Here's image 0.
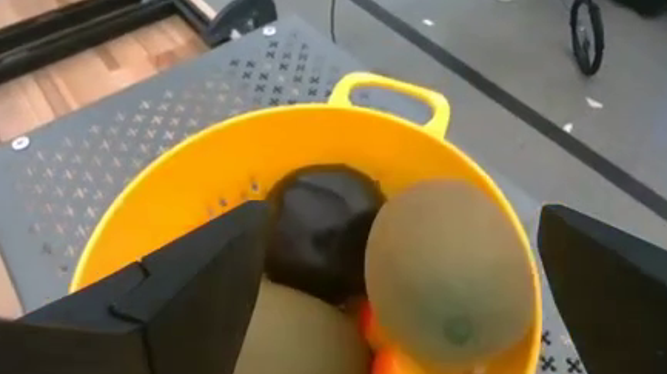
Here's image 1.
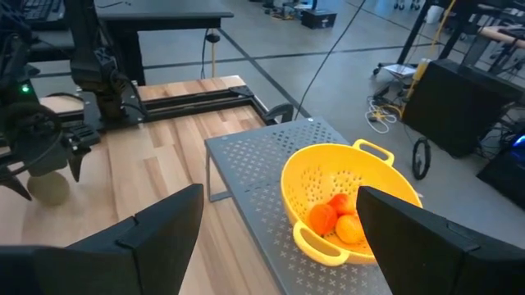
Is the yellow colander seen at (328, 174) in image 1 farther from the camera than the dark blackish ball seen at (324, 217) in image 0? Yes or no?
yes
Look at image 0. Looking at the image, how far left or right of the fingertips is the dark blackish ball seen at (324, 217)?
left: 1.0 inches
